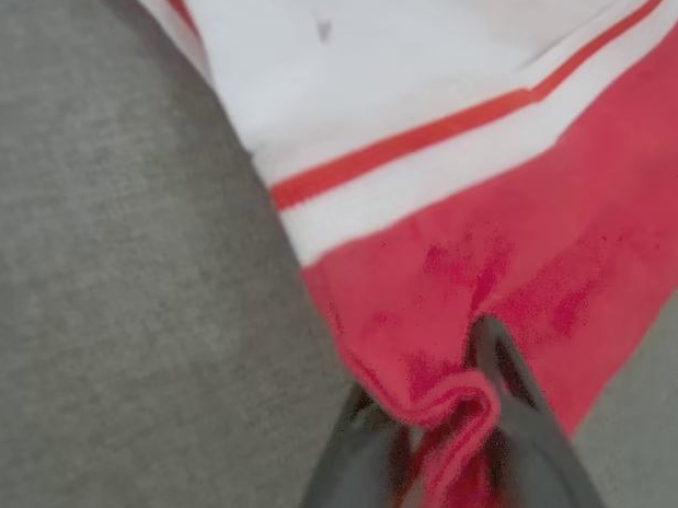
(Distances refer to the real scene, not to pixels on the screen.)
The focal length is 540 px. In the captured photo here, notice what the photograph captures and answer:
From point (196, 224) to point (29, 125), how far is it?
0.036m

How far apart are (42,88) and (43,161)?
15 mm

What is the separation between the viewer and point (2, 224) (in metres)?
0.113

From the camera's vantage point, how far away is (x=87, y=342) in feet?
0.373

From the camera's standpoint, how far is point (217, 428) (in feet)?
0.386

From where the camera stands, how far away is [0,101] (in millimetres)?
116

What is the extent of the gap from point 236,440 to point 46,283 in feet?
0.155

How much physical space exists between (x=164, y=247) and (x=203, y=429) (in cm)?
3.8

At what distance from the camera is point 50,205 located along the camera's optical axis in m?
0.115

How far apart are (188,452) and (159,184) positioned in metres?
0.055

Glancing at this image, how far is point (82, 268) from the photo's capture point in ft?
0.378

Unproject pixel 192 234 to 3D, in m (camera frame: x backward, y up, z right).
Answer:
(-0.121, 0.004, -0.030)

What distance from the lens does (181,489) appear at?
0.378 ft

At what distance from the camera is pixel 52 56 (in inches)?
4.70

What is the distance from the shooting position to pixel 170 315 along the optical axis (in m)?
0.118

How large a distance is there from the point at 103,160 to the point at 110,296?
0.027 meters

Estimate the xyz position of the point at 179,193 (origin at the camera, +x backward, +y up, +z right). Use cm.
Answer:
(-12.1, 1.3, -3.2)

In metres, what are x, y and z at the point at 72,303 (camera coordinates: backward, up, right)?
(-0.114, -0.009, -0.049)
